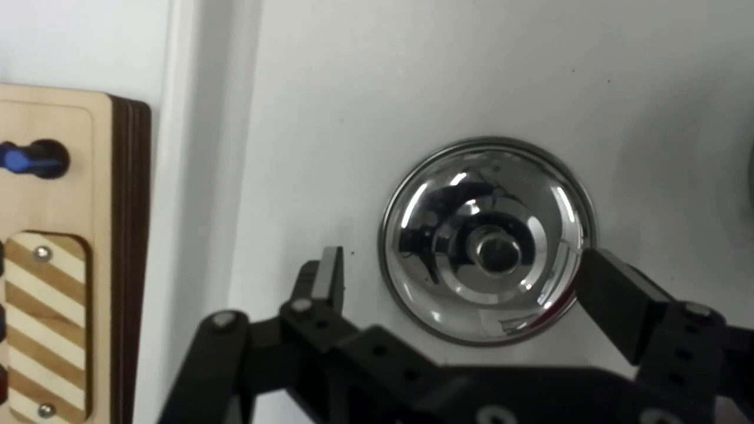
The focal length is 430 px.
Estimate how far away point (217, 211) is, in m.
0.193
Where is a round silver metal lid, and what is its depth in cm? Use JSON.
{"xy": [488, 228], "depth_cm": 18.5}
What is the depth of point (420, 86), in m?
0.182
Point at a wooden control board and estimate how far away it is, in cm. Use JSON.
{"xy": [74, 133], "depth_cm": 17.2}
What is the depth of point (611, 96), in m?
0.179
